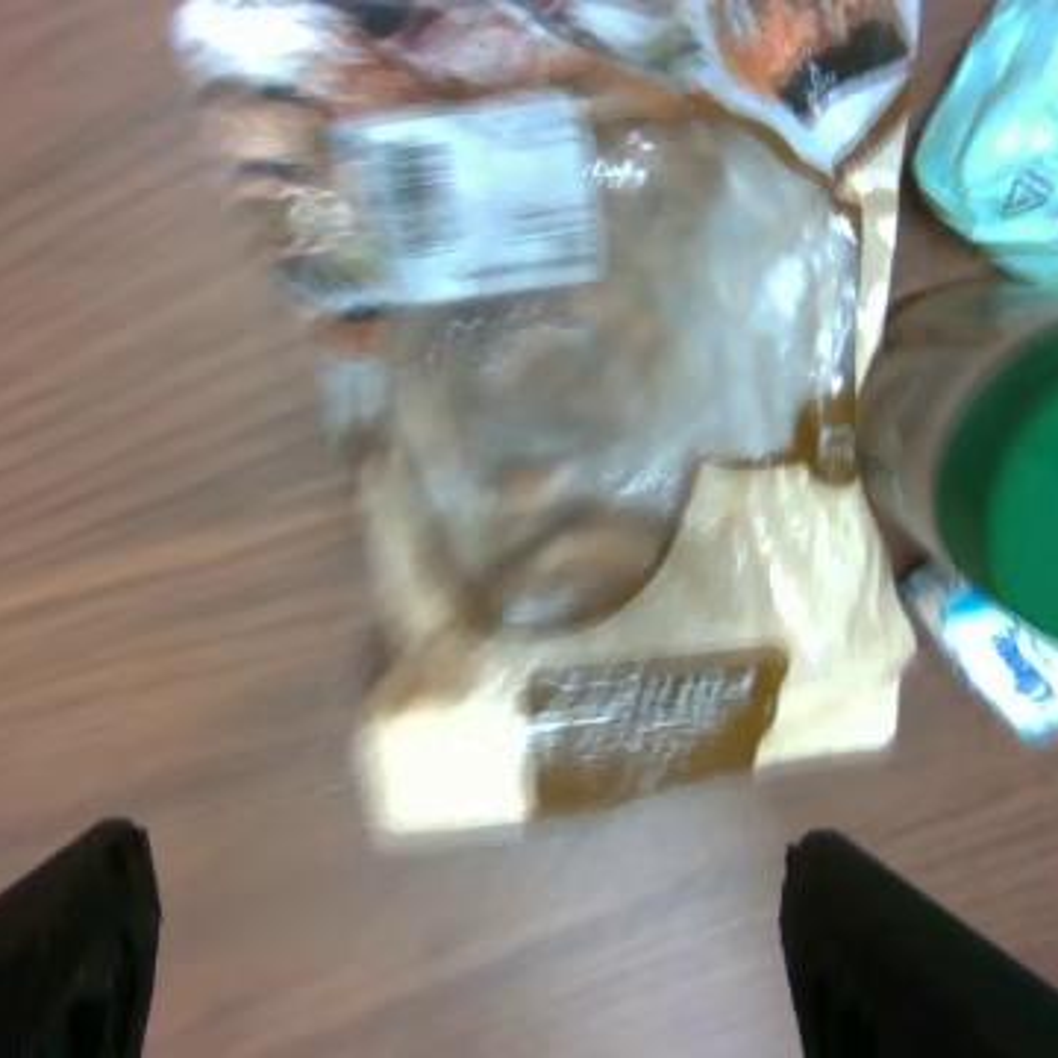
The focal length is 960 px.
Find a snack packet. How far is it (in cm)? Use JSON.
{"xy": [583, 274], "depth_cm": 20.1}
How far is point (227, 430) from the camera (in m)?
0.243
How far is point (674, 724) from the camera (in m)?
0.250
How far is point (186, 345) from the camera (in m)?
0.235
